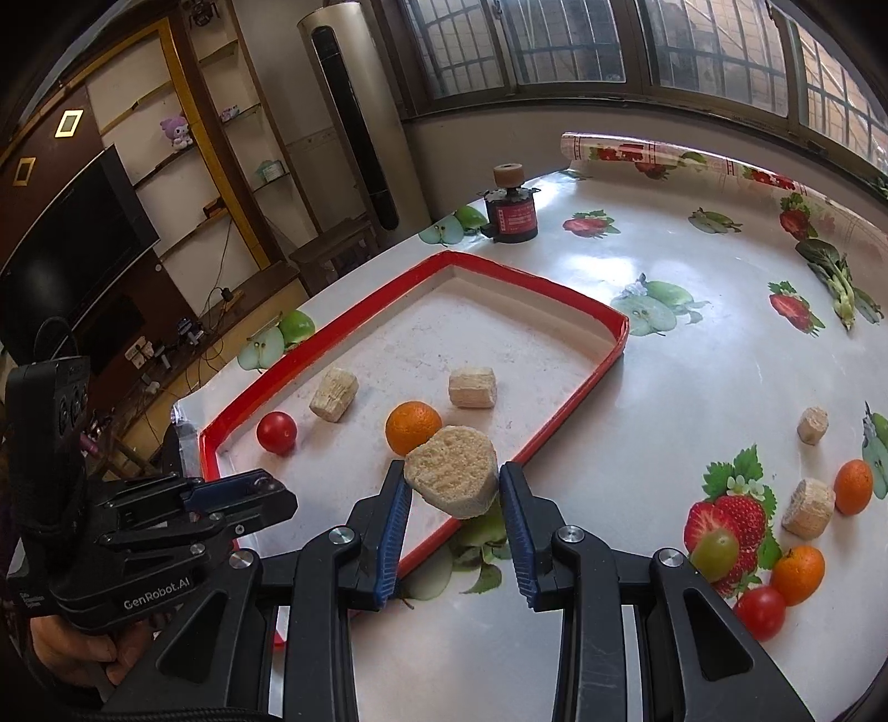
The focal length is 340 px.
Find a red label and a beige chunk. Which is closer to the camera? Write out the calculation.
Red label: at (513, 219), depth: about 35.2 cm
Beige chunk: at (451, 470), depth: about 10.6 cm
Depths: 10.6 < 35.2
Answer: beige chunk
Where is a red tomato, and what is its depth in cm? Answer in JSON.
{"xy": [276, 432], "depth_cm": 22.2}
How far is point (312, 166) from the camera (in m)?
1.66
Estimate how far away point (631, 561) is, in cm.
6.9
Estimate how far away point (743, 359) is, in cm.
19.4
